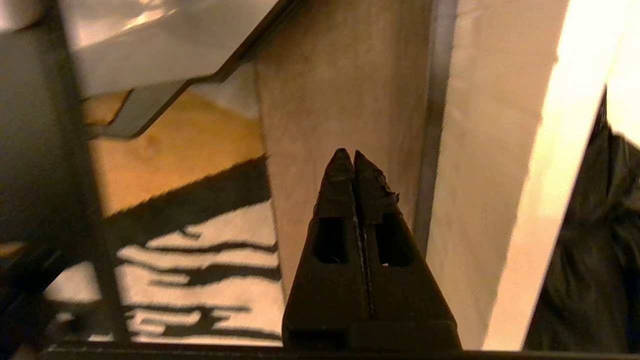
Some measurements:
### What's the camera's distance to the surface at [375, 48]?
About 19.0 inches.

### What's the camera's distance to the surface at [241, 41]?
About 10.7 inches.

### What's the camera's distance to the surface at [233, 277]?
About 27.2 inches.

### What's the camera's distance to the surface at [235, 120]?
About 21.8 inches.

